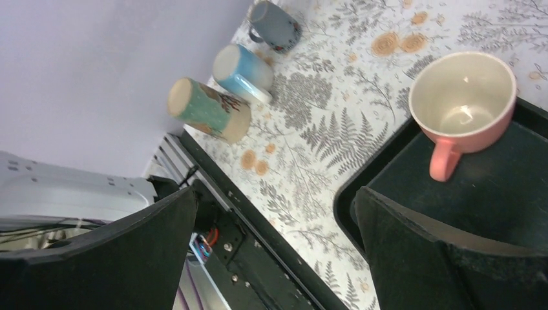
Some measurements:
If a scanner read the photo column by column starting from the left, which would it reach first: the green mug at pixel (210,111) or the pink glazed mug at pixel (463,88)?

the green mug

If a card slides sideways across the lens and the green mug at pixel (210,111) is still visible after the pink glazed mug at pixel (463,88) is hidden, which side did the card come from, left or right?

right

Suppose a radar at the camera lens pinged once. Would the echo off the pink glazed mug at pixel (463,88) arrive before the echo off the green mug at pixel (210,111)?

yes

